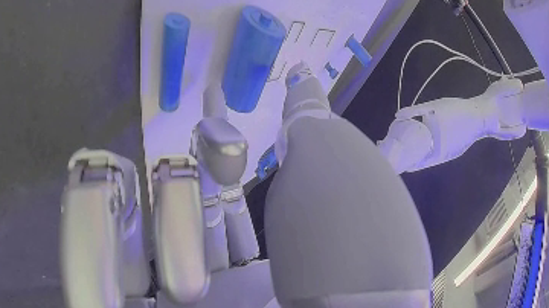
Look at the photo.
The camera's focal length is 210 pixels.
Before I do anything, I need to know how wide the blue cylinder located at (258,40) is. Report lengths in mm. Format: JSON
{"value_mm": 30}
